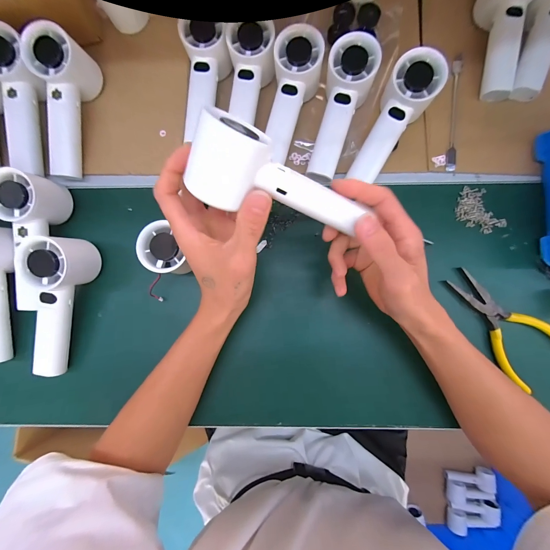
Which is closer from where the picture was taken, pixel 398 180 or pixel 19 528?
pixel 19 528

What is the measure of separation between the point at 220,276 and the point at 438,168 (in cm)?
30.6

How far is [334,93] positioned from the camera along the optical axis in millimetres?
305

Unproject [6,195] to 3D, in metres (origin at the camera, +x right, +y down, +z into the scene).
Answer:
(-0.297, -0.087, 0.285)

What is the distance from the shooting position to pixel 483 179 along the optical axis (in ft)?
1.087

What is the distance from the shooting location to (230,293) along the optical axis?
0.747 ft

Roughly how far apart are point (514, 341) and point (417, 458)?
918 millimetres

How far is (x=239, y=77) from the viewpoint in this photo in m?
0.310

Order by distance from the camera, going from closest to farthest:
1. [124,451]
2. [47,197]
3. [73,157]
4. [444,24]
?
[124,451]
[47,197]
[73,157]
[444,24]

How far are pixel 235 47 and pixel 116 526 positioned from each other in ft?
1.534

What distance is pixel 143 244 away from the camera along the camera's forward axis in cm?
28.0

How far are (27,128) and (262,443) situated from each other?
21.53 inches

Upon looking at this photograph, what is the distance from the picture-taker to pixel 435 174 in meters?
0.327

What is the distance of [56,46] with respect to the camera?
0.288m

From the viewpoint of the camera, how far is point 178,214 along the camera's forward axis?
0.210 metres

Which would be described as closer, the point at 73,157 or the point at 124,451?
the point at 124,451

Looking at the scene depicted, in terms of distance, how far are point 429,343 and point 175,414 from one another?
0.263m

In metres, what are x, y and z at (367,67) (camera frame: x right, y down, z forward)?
(0.107, -0.241, 0.299)

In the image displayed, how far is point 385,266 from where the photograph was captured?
20.8 cm

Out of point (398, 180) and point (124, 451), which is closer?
point (124, 451)

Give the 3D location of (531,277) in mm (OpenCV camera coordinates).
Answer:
(313, 3, 315)

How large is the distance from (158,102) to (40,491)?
1.516 ft

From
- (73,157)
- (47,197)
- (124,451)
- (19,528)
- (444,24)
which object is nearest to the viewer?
(19,528)
